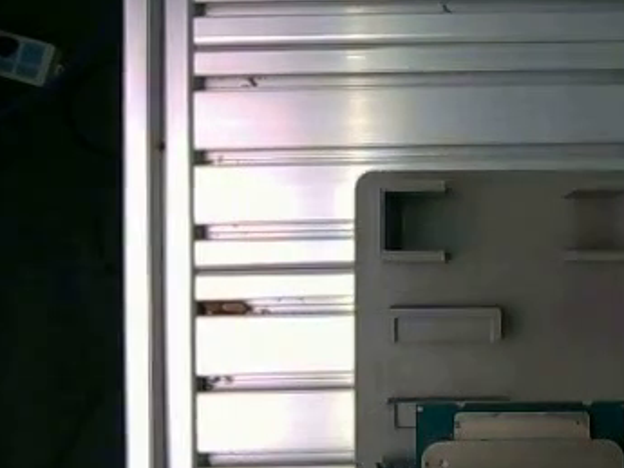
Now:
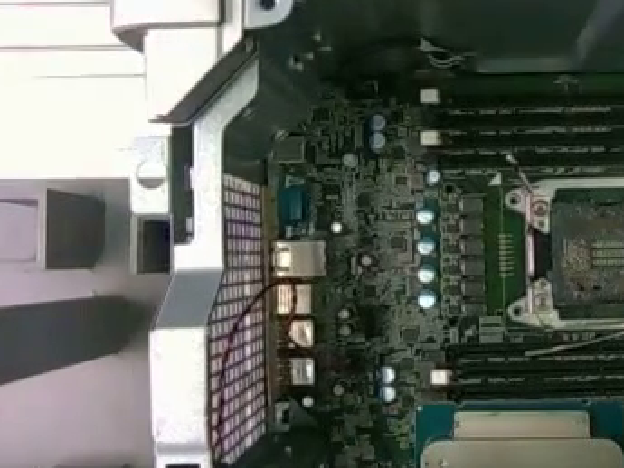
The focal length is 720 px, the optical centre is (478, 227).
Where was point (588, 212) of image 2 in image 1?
out of view
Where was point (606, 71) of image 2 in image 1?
out of view
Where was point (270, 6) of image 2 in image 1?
out of view
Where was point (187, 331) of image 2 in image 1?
out of view
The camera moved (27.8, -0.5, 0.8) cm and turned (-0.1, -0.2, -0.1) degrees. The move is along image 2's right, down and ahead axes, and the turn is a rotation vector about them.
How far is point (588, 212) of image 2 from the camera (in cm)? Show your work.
In image 1: out of view, so can't triangulate
Depth by eye ≈ 36.0 cm
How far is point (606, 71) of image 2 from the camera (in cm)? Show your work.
In image 1: out of view, so can't triangulate
Depth by eye ≈ 36.0 cm
